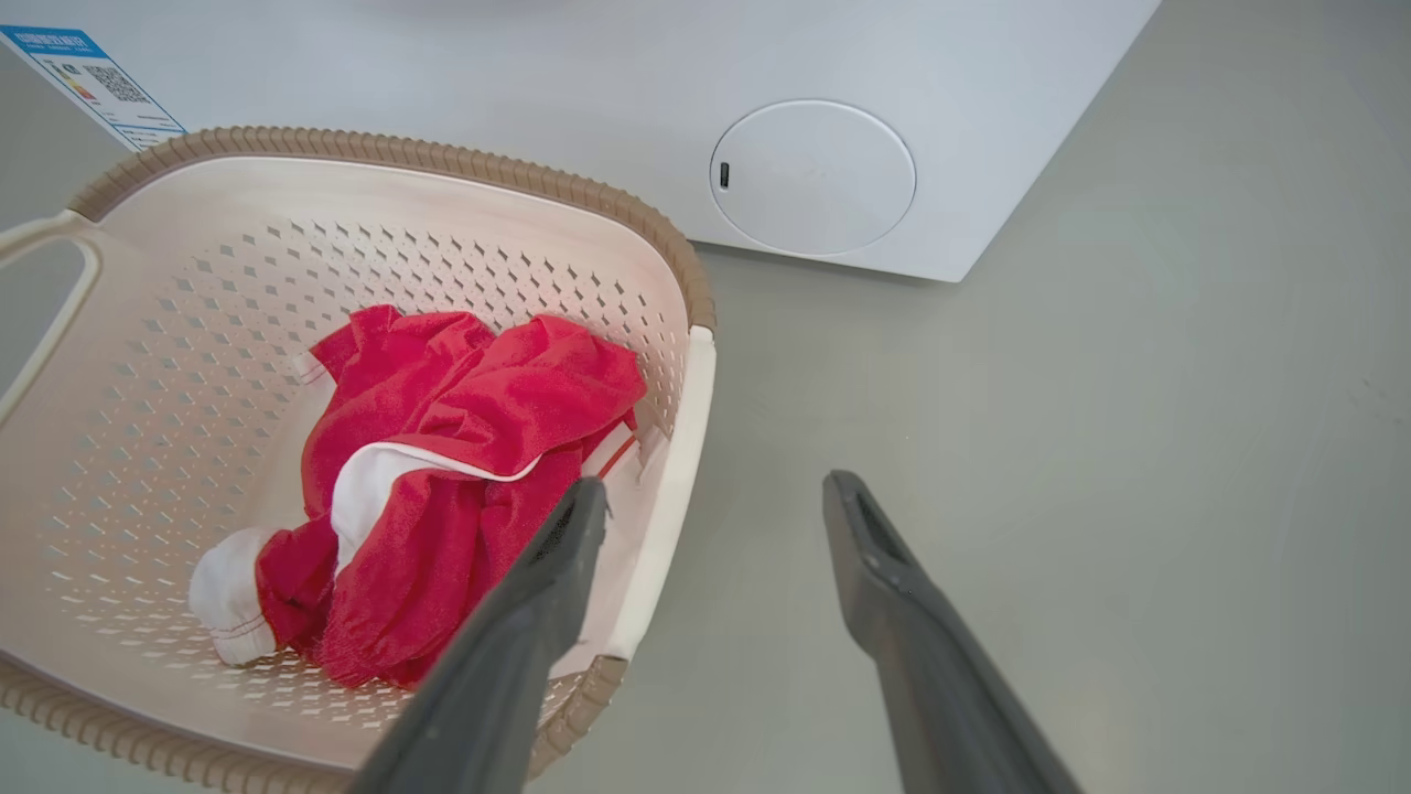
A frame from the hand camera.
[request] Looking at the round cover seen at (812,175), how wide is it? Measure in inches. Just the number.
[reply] 4.1
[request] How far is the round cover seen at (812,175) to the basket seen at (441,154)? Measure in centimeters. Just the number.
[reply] 17.6
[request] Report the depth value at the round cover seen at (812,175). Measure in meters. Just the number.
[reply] 0.280
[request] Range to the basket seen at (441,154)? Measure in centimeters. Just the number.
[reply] 22.6
